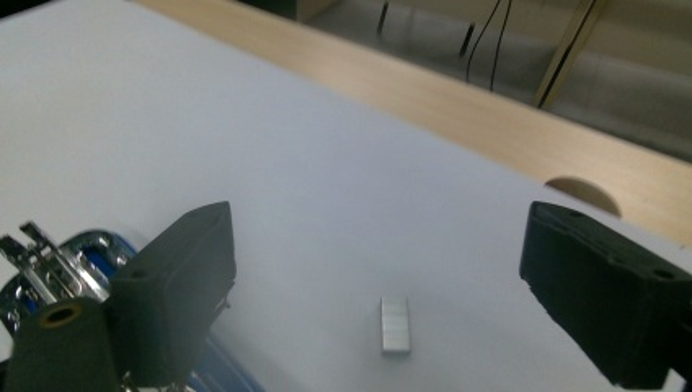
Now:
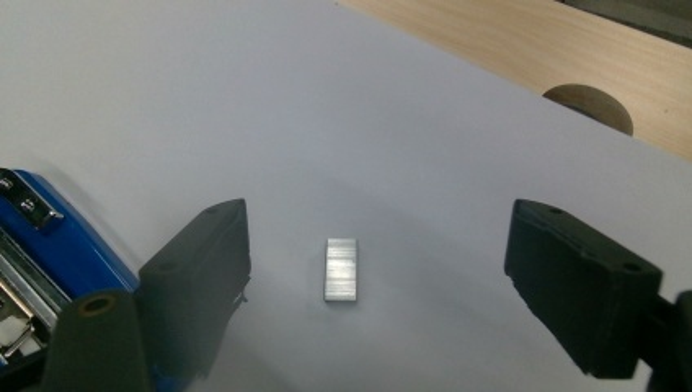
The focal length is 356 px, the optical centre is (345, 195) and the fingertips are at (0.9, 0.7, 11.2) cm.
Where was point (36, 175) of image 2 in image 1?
[122, 236]
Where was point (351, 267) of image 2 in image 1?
[403, 322]
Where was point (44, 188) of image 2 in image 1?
[130, 247]
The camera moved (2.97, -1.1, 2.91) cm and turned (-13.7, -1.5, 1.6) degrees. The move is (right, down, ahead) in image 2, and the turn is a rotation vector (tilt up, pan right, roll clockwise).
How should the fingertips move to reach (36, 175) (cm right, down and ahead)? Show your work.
In image 1: (122, 236)
Lens distortion: small
Corrected for the turn = (122, 236) rotated by (13.7, 1.5, -1.6) degrees = (135, 157)
Shift in x = 135 − 36 = 99 px
Pixels from centre = 135 − 345 = -210 px
Depth = (focal length × move right − pixels from centre × move ahead) / shift = (356 × 2.97 − (-210) × 2.91) / 99 = (1057.32 − (-611.1)) / 99 = 1668.42 / 99 = 16.9 cm
Right of the camera = (x − centre x) × depth / focal length = (36 − 345) × 16.9 / 356 = -14.7 cm
Down from the camera = (y − centre y) × depth / focal length = (175 − 195) × 16.9 / 356 = -0.9 cm
From the fingertips = (right, down, depth) − fingertips = (-14.7, -0.9, 16.9) − (0.9, 0.7, 11.2) = (-15.6, -1.6, 5.7) cm
Between the fingers? no
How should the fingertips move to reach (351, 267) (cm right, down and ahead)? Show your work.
In image 1: (403, 322)
Lens distortion: small
Corrected for the turn = (403, 322) rotated by (13.7, 1.5, -1.6) degrees = (412, 231)
Shift in x = 412 − 351 = 61 px
Pixels from centre = 412 − 345 = 67 px
Depth = (focal length × move right − pixels from centre × move ahead) / shift = (356 × 2.97 − 67 × 2.91) / 61 = (1057.32 − 194.97) / 61 = 862.35 / 61 = 14.1 cm
Right of the camera = (x − centre x) × depth / focal length = (351 − 345) × 14.1 / 356 = 0.2 cm
Down from the camera = (y − centre y) × depth / focal length = (267 − 195) × 14.1 / 356 = 2.9 cm
From the fingertips = (right, down, depth) − fingertips = (0.2, 2.9, 14.1) − (0.9, 0.7, 11.2) = (-0.7, 2.2, 2.9) cm
Between the fingers? no
